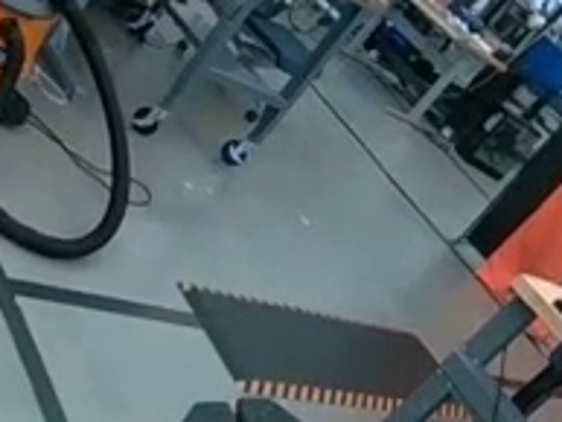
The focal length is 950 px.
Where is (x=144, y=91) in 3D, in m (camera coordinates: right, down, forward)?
(-0.608, -0.516, 4.101)

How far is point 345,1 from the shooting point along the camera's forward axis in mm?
4225

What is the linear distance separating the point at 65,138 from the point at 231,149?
104.8 centimetres

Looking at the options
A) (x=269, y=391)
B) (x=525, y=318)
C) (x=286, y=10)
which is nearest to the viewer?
(x=525, y=318)

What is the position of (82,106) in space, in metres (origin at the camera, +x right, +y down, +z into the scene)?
(-0.782, -0.409, 3.646)

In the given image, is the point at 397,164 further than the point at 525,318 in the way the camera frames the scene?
Yes

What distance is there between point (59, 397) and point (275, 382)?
93.7cm

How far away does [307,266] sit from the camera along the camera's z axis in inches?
156.88

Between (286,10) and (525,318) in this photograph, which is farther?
(286,10)

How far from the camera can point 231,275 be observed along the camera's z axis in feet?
11.313

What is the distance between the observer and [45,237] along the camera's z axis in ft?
8.937

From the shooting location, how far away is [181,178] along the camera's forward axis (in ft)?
12.590

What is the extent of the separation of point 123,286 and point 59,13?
95.1 cm

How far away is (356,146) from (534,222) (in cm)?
109.3

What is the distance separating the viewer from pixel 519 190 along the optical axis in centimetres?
545.0

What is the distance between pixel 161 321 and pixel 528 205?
305.3cm

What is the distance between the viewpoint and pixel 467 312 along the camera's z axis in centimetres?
485.9

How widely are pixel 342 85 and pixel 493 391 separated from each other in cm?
396.6

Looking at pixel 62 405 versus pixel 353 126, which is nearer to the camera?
pixel 62 405

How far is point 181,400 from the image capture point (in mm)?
2648

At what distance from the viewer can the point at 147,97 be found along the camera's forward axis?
4.059 meters

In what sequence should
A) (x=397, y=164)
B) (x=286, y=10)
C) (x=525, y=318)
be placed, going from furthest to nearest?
(x=397, y=164)
(x=286, y=10)
(x=525, y=318)

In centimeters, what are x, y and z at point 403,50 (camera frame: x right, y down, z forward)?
(77.5, -105.4, 655.5)
